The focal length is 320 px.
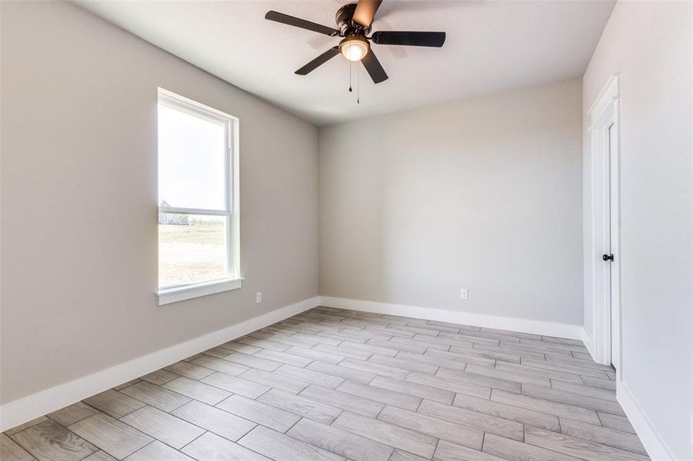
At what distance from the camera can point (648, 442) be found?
163 centimetres

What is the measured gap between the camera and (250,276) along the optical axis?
362cm

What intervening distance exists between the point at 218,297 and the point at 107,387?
1.13 m

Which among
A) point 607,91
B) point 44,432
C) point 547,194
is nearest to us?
point 44,432

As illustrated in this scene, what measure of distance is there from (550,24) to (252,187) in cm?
309

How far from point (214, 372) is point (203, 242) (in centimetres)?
125

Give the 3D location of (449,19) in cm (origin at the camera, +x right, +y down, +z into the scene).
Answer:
(75, -154, 230)

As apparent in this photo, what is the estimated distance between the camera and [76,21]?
218 cm

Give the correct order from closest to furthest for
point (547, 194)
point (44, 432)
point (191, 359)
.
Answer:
point (44, 432) → point (191, 359) → point (547, 194)

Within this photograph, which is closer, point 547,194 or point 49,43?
point 49,43

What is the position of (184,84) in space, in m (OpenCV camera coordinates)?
(-1.48, -1.34, 2.88)

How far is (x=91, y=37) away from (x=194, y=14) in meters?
0.76

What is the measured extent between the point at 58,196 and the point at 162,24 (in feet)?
4.73

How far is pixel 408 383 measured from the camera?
7.86 ft

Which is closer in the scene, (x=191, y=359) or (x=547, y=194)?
(x=191, y=359)

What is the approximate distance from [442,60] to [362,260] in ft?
8.67

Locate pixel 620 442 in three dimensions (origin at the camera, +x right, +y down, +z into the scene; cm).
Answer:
(147, 114, 170)

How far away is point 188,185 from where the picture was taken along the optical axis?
3012 mm

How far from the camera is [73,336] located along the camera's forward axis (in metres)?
2.15

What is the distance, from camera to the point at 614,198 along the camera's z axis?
2.48m

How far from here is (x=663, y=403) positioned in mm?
1498

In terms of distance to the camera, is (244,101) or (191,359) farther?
(244,101)

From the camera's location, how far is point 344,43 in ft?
6.84
